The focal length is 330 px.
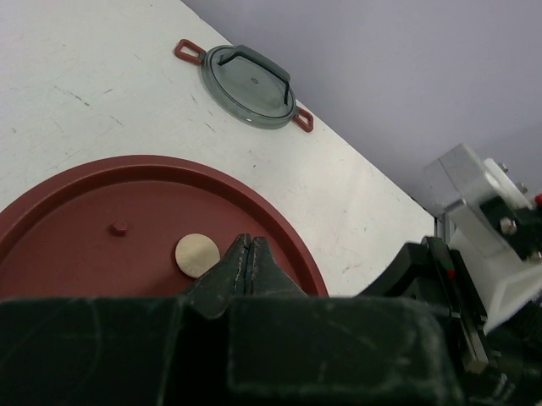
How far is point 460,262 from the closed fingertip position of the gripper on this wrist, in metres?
0.115

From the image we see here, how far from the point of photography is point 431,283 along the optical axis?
0.548 ft

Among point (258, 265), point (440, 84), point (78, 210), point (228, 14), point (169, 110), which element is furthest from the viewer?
point (228, 14)

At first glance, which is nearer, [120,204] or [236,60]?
[120,204]

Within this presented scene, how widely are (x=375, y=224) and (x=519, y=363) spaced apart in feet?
1.009

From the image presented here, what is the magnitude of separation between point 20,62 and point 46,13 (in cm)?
8.4

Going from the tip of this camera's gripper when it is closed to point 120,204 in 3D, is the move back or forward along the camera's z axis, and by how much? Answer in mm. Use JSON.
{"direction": "forward", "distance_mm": 132}

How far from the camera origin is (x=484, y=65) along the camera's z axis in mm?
461

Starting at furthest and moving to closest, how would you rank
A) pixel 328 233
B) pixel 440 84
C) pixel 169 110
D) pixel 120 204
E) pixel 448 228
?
pixel 448 228 → pixel 440 84 → pixel 328 233 → pixel 169 110 → pixel 120 204

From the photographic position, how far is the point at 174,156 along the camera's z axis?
340mm

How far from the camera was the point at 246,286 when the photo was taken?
8.9 centimetres

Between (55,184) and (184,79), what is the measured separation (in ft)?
0.740

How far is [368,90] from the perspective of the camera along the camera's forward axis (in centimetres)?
53.3

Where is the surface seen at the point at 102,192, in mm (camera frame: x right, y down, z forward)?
(-135, -12, 277)

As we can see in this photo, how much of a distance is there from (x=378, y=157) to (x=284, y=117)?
22.9 centimetres

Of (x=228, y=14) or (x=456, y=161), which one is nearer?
(x=456, y=161)

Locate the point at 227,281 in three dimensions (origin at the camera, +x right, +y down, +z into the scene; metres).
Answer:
(-0.010, 0.021, 0.092)

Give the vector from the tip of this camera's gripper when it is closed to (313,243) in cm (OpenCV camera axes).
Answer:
(6.2, 2.6, 23.3)

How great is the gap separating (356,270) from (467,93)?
32.4cm

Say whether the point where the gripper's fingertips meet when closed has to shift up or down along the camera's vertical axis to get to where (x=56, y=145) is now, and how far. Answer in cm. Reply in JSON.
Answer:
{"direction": "up", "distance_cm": 6.8}

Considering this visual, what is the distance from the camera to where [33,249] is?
0.748 feet

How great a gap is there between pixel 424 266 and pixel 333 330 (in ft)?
0.549

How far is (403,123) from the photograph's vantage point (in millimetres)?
547

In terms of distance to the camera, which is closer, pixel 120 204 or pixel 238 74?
pixel 120 204

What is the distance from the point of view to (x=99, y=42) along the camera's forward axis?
1.197 ft

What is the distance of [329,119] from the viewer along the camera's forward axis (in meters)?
0.582

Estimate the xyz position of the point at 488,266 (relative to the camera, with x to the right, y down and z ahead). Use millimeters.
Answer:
(103, 28, 152)
